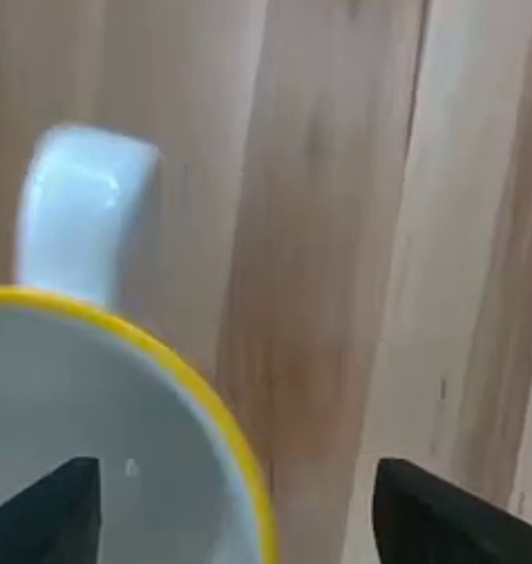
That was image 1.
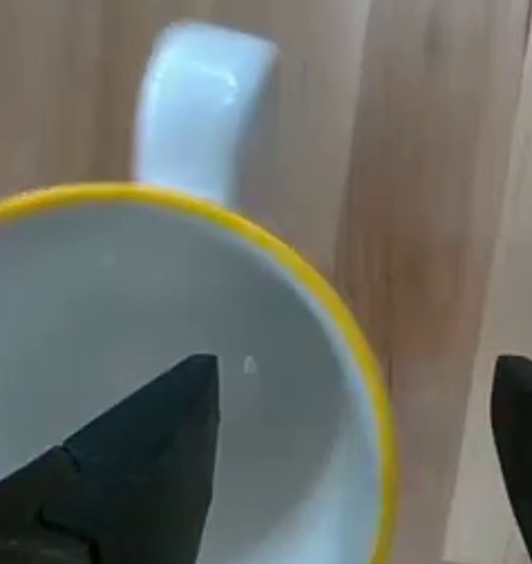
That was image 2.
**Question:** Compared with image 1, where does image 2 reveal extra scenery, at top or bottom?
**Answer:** bottom

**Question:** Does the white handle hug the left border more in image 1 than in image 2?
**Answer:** yes

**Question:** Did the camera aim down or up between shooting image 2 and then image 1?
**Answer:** up

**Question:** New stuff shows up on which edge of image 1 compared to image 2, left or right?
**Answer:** right

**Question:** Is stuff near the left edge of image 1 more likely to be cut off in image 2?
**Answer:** no

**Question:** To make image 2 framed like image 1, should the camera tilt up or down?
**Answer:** up

